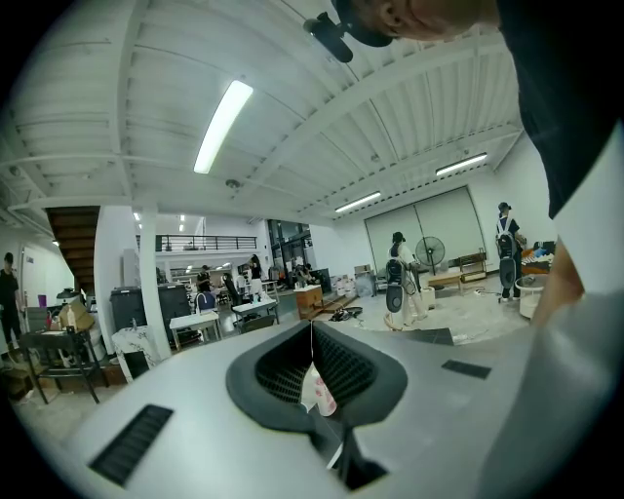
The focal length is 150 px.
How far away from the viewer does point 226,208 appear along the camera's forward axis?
2.670 metres

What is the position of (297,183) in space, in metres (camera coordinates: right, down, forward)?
(-0.259, -1.302, 2.777)

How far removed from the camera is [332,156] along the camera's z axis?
6.991ft

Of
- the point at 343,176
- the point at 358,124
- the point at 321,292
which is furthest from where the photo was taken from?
the point at 321,292

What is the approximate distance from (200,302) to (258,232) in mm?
3586

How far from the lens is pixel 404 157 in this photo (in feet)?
7.396

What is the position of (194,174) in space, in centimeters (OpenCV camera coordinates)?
(-178.7, -114.3, 177.6)

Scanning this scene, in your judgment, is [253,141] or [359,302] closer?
[253,141]

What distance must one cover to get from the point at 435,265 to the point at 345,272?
2.809 metres

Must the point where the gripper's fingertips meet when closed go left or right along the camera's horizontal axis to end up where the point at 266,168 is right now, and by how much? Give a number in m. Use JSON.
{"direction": "left", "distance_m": 0.650}

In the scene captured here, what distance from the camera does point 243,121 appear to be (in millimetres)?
1230

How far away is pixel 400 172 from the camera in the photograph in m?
2.483

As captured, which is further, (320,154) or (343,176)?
(343,176)

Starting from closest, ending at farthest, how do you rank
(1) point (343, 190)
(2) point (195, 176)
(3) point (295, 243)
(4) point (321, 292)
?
(2) point (195, 176) < (1) point (343, 190) < (4) point (321, 292) < (3) point (295, 243)

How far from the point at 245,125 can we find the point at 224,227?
4.363 metres

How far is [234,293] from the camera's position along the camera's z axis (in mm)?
2648

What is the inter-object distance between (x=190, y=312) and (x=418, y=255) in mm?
5508

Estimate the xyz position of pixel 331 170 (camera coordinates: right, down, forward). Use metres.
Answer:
(0.387, -1.457, 2.505)

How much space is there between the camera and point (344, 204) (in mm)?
3863

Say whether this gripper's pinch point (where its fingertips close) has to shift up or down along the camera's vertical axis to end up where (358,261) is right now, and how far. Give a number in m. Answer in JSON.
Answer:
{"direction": "down", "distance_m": 0.370}

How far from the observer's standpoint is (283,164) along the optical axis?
2.126m

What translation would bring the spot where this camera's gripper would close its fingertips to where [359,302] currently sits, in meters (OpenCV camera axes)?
(1.362, 1.467, 3.822)

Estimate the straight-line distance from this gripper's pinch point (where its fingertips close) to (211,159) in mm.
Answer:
1904

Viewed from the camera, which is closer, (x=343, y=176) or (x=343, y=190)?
(x=343, y=176)

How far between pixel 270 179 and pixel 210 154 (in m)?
1.320

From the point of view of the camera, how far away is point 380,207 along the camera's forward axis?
4312 mm

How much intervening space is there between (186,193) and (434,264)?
5.887m
